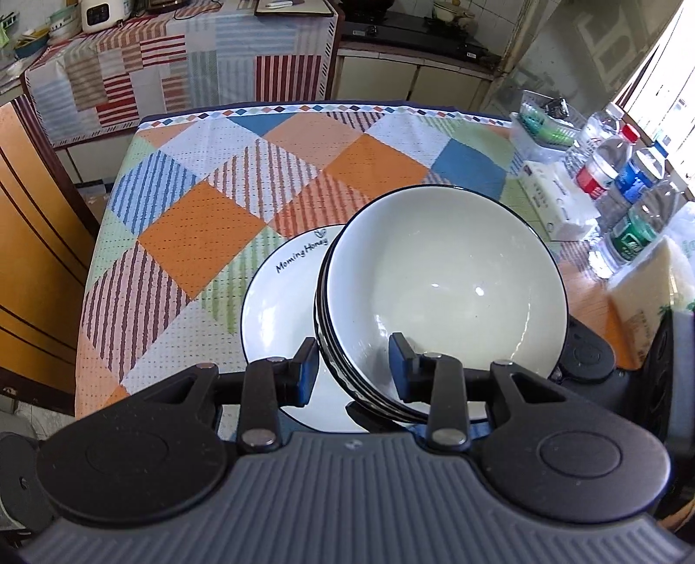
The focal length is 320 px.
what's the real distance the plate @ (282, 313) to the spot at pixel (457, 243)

The straight-line distance between the plate @ (282, 313) and the spot at pixel (457, 243) is 17.8cm.

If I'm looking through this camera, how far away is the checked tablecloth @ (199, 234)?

Measured from the camera, the checked tablecloth @ (199, 234) is 36.2cm away.

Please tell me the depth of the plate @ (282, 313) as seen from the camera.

From the look of it, the plate @ (282, 313) is 29.2cm from the camera.

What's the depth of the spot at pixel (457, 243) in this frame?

The camera depth at the spot at pixel (457, 243) is 17.3cm.

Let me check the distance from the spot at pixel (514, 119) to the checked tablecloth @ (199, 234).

Measured in 3D, the distance from the spot at pixel (514, 119) to the checked tablecloth @ (199, 234) is 60.3cm.

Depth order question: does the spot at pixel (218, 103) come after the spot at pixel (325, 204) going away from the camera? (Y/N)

Y.

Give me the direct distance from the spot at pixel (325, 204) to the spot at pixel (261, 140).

The distance of the spot at pixel (325, 204) from the spot at pixel (261, 140) is about 16.7cm.

